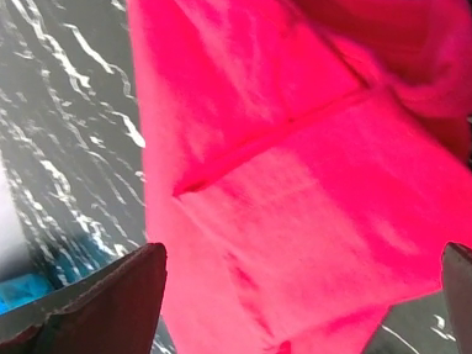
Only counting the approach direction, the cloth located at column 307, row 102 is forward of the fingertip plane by 5.8 cm.
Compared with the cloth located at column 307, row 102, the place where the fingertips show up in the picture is lower.
